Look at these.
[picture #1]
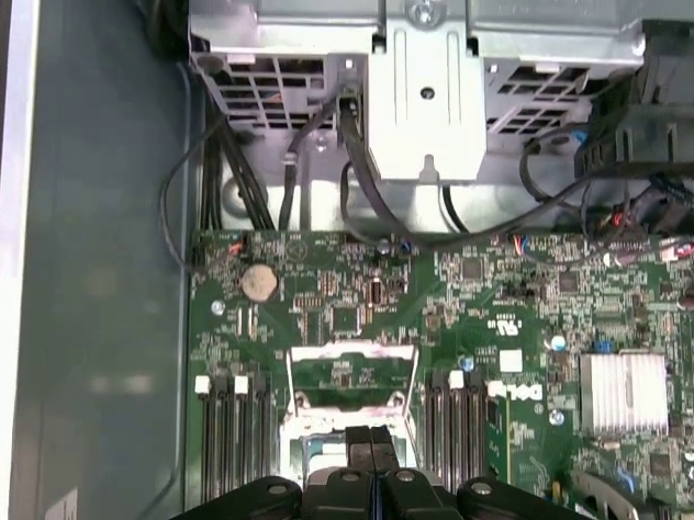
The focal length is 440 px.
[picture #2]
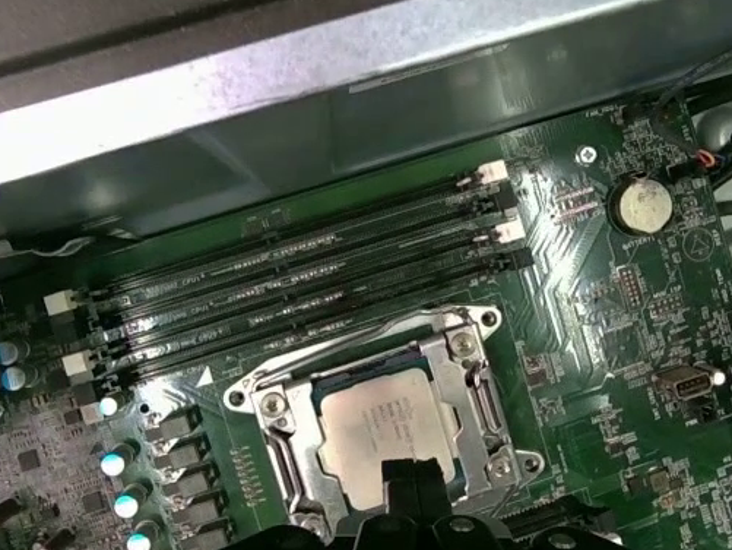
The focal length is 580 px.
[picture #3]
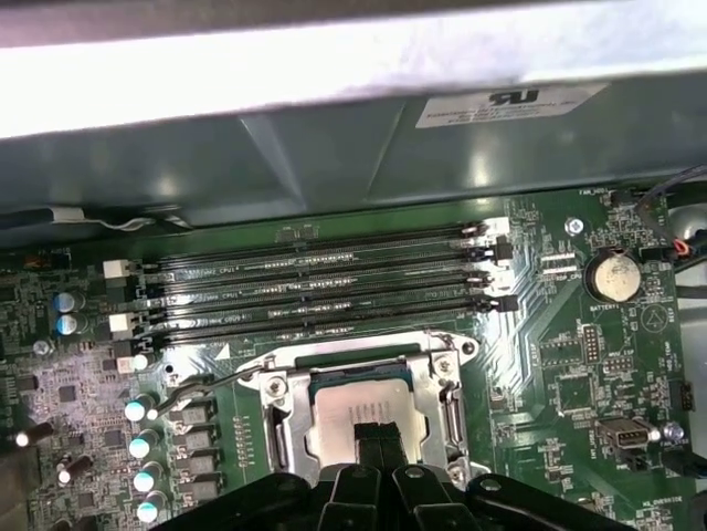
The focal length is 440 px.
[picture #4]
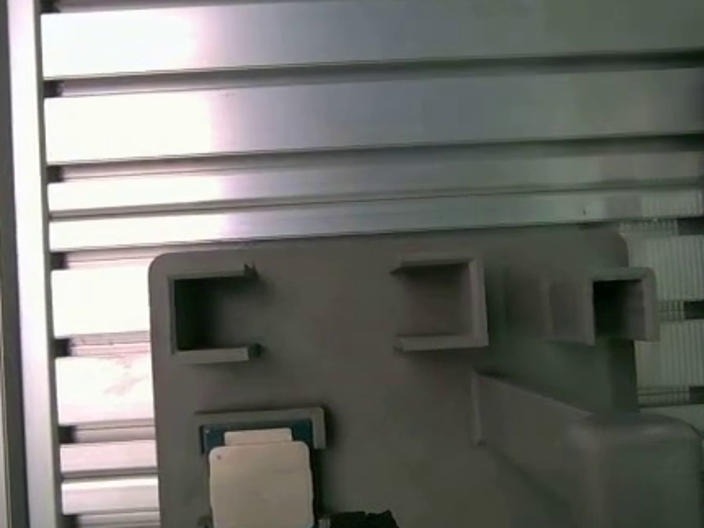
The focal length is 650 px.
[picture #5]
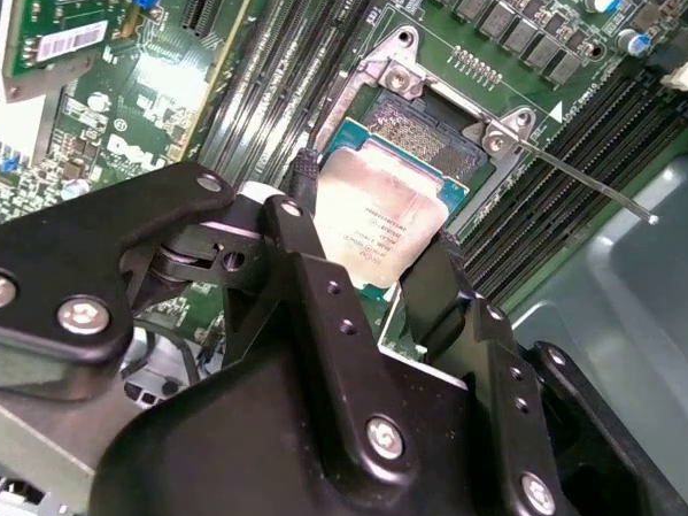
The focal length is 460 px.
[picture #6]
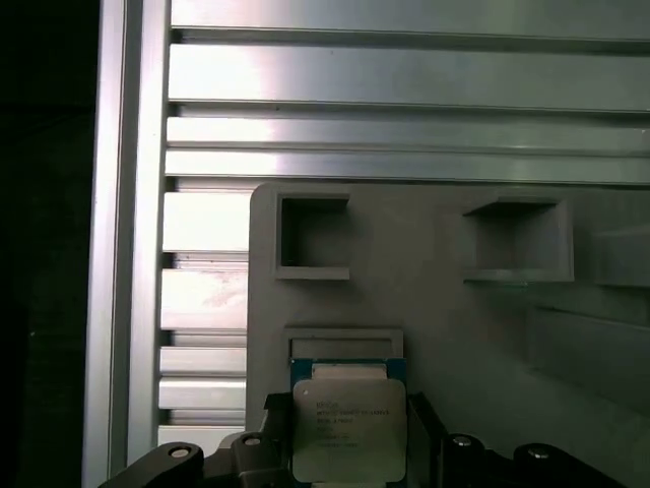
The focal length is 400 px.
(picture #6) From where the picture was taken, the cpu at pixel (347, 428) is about 5.8 in away.
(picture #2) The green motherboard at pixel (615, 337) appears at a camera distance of 8.4 in.
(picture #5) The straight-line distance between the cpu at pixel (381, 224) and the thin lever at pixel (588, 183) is 2.6 in.
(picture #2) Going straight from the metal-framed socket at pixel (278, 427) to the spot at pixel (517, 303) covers 3.8 in.
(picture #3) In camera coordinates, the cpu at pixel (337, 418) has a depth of 7.0 in.
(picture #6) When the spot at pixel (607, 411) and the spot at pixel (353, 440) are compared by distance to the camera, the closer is the spot at pixel (353, 440).
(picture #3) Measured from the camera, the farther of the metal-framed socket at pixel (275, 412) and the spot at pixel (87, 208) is the metal-framed socket at pixel (275, 412).
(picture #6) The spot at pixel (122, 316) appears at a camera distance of 8.1 in.
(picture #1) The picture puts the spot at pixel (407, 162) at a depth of 6.9 in.
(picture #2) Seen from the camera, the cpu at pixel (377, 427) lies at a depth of 7.9 in.
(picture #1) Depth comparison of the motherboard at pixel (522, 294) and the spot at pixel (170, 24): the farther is the motherboard at pixel (522, 294).
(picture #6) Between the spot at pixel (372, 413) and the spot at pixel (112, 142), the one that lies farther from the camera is the spot at pixel (112, 142).
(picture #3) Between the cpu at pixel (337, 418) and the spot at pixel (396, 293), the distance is 2.2 in.
